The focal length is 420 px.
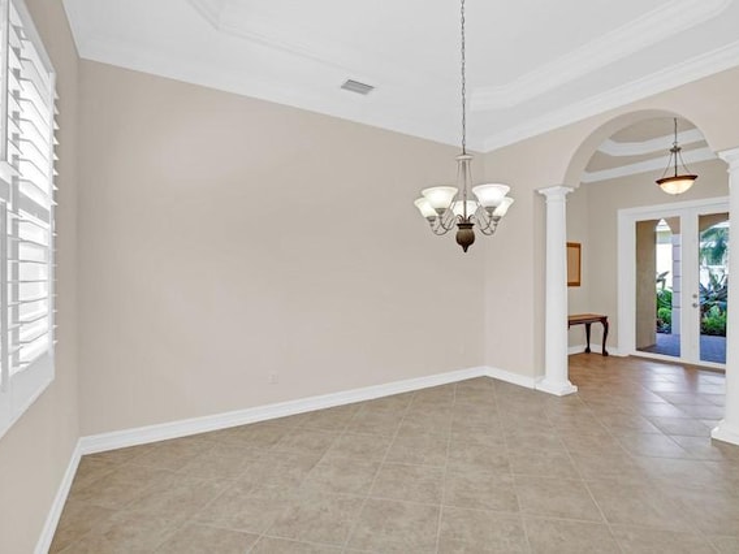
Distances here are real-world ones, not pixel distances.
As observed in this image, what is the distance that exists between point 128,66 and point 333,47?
1.62 m

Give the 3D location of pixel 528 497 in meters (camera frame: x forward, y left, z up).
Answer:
(2.52, -0.98, -1.35)

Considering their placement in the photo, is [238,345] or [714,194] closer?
[238,345]

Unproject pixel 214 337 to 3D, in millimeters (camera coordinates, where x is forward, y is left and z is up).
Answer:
(3637, 1340, -523)

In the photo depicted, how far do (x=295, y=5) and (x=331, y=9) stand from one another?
251 mm

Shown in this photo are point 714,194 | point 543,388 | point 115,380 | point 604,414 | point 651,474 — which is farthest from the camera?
point 714,194

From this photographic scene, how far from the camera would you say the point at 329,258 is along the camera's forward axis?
13.9ft

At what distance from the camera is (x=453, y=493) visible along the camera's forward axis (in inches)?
102

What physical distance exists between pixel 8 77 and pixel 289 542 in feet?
7.60

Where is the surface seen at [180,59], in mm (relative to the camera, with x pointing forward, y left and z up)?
(3440, 1540, 1777)

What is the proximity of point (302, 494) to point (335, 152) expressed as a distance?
10.3ft

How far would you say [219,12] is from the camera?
3019mm

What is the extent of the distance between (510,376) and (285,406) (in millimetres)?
2773

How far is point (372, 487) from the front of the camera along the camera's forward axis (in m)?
2.68

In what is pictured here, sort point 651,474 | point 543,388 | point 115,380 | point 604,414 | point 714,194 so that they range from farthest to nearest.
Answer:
point 714,194, point 543,388, point 604,414, point 115,380, point 651,474

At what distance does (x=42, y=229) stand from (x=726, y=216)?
7.45 metres

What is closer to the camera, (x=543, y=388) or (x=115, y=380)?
(x=115, y=380)

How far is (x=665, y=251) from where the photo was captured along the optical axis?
6.27m

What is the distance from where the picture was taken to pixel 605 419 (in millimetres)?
3795

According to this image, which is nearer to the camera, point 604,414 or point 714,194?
point 604,414

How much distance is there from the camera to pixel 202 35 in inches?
124

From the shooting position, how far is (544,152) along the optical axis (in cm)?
467

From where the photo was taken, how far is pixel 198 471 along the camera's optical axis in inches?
114
